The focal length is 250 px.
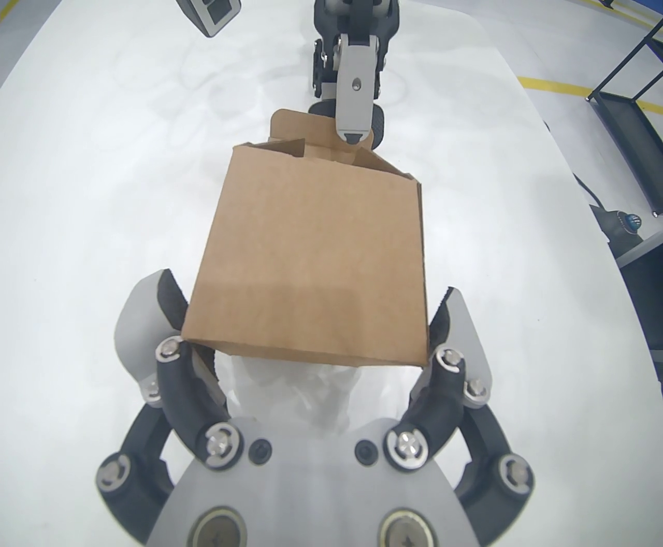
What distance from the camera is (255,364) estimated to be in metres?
0.151

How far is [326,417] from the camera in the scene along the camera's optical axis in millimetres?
146

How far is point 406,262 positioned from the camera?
0.094m

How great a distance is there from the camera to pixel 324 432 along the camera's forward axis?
0.143 meters

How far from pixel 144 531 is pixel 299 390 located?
0.102m

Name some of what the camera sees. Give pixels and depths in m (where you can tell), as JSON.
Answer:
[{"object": "carton", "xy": [315, 259], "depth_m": 0.090}, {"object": "dark metal rack", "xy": [630, 102]}]

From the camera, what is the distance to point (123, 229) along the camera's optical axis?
17.1cm

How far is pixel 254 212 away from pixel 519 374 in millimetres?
205

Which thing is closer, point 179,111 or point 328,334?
point 328,334

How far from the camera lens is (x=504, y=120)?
26.6 cm

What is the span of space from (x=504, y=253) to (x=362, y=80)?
173 mm

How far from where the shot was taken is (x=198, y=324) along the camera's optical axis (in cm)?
8.1

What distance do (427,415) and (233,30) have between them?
38.9 centimetres

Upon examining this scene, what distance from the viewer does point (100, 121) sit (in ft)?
0.656

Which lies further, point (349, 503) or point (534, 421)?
point (534, 421)

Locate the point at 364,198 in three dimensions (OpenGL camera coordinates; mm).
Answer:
(19, 33, -101)

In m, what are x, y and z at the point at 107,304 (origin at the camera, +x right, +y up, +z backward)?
(-0.134, -0.017, -0.153)

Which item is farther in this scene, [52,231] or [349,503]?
[52,231]
